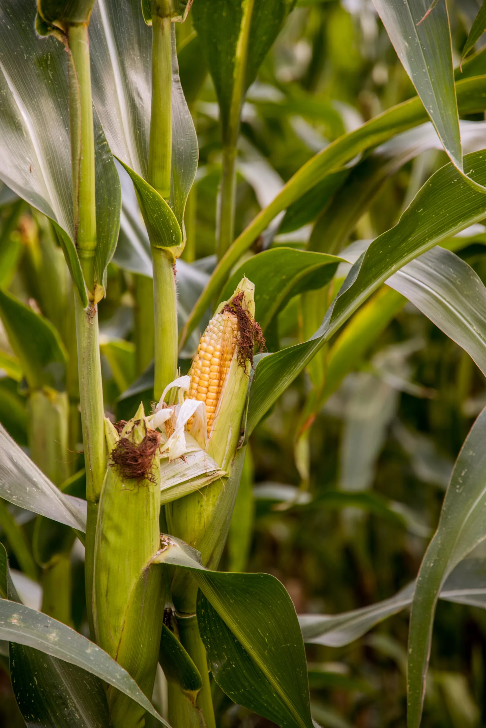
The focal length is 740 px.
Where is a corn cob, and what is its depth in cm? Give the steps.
Position in the image: (224, 424)
Edges: (186, 610), (245, 278)
Apparent span = √((245 − 186)² + (610 − 278)²) = 337 px
True span ≈ 26.9 cm
Distance from the camera = focal length × true span ÷ apparent span = 740 × 26.9 ÷ 337 = 59.1 cm
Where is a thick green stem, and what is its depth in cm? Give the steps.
Position in the image: (163, 189)
Edges: (160, 0), (160, 396)
Apparent span = 396 − 0 = 396 px
True span ≈ 31.0 cm
Distance from the camera = focal length × true span ÷ apparent span = 740 × 31.0 ÷ 396 = 57.9 cm
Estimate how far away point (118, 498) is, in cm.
54.3
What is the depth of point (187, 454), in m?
0.565
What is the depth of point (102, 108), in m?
0.621
